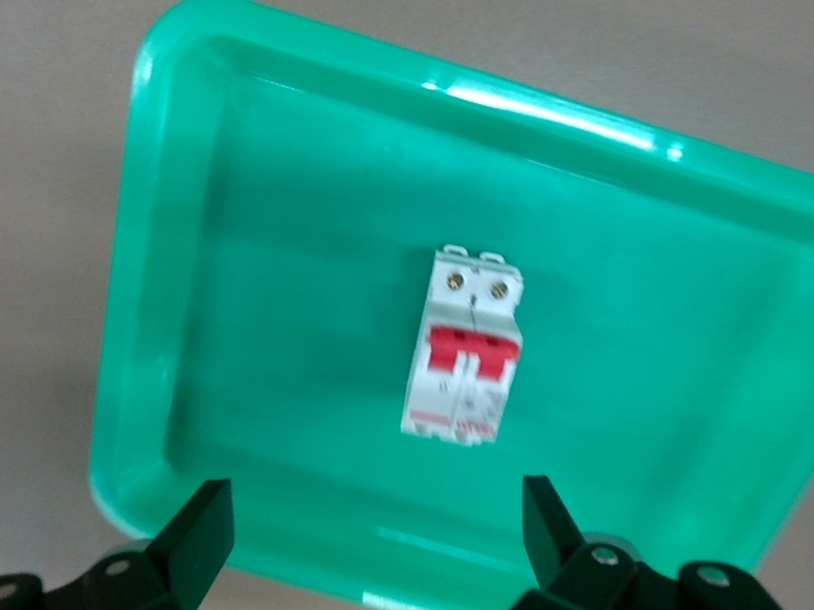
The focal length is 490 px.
**For alignment with the circuit breaker at (462, 362), what lateral step should the arm take (centimetres)? Round it. Just the number. Count right as positive.**
3

**Do the fingers need to come up or go down in the wrist cam's view to aim at the circuit breaker at (462, 362)?**
up

